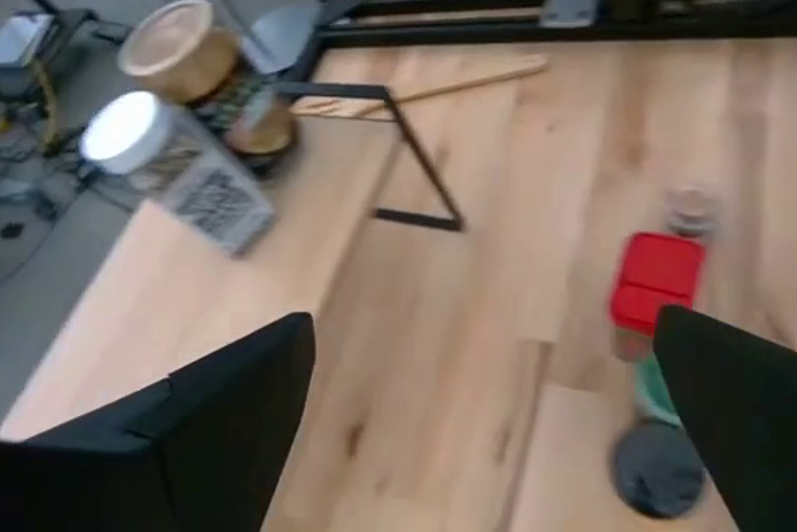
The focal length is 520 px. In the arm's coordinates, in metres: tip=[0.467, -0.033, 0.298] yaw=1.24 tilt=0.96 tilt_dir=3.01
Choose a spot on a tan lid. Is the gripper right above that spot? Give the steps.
Tan lid: pixel (169, 34)
Going straight down, the gripper lands at: (572, 509)
Offset right in the picture ~ -0.173 m
Offset up in the picture ~ 0.210 m
Picture right, in the arm's axes = (cos(yaw), sin(yaw)) = (cos(1.24), sin(1.24)) = (0.325, 0.946)
Picture up, in the arm's axes = (-sin(yaw), cos(yaw)) = (-0.946, 0.325)
Move = offset right * picture right + offset up * picture up = -0.173 * (0.325, 0.946) + 0.210 * (-0.946, 0.325) = (-0.255, -0.095) m
New position = tip + move = (0.467, -0.033) + (-0.255, -0.095) = (0.212, -0.128) m
Distance to move = sqrt((-0.255)**2 + (-0.095)**2) = 0.272 m
Lined up (within 0.02 m)? 0.272 >= 0.02, so no
